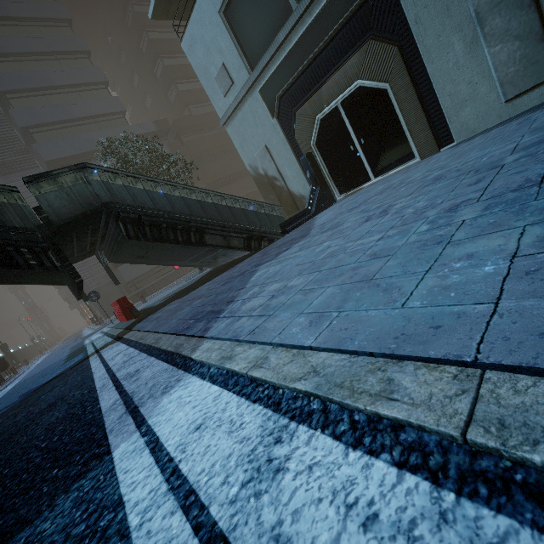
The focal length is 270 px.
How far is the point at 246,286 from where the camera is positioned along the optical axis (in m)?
4.45

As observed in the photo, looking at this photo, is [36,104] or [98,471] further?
[36,104]

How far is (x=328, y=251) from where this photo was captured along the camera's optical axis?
145 inches

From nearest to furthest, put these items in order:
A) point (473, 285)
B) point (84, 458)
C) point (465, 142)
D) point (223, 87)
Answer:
point (473, 285) → point (84, 458) → point (465, 142) → point (223, 87)

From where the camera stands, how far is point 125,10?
1220 inches

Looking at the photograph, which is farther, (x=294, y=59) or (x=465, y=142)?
(x=294, y=59)

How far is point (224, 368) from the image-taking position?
2059 mm

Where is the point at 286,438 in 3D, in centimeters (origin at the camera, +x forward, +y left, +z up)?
(116, -6, -71)

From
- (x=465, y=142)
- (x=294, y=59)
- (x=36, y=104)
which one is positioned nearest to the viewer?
(x=465, y=142)

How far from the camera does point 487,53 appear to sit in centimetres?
668

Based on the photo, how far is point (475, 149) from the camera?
5.20 m

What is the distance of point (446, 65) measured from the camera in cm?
730

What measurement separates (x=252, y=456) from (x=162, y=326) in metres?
4.34

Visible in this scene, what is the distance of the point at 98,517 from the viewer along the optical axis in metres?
1.27

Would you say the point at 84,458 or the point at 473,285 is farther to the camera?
the point at 84,458

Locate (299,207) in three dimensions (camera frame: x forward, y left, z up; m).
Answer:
(13.34, -1.35, 3.15)

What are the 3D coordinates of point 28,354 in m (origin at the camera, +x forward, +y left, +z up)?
(39.19, 35.09, -11.94)

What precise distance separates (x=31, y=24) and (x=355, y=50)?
3222cm

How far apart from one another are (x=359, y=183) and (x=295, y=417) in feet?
35.7

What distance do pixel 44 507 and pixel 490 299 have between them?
2.63 m

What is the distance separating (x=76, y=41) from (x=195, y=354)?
36723 mm

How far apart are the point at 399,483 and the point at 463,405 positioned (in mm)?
308

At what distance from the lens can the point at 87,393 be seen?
3.55 metres
